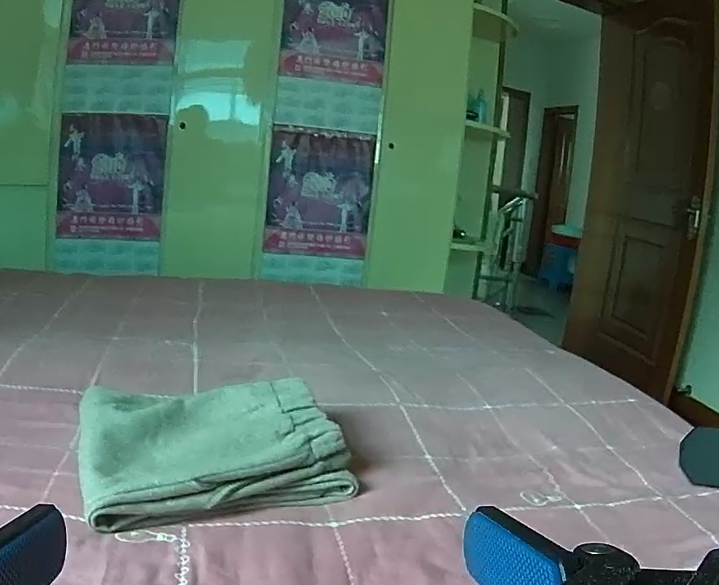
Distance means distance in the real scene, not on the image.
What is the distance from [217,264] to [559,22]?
14.730 feet

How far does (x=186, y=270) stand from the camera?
7.090 feet

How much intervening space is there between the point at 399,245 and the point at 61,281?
1.316 metres

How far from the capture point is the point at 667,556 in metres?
0.571

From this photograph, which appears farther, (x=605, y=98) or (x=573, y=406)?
(x=605, y=98)

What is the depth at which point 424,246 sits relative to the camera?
7.891 feet

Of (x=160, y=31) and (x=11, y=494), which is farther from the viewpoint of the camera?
(x=160, y=31)

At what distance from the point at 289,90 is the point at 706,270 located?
202.0cm

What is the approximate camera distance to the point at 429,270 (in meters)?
2.435

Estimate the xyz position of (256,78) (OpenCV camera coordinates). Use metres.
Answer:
(-0.345, -0.769, 2.080)

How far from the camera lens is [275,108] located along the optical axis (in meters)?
2.124

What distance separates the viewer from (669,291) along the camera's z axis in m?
2.644

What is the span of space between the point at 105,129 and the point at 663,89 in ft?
8.300

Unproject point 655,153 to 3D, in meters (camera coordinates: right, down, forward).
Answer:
(1.488, -0.718, 2.759)

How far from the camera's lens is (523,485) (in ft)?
2.361

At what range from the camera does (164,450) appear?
0.621m
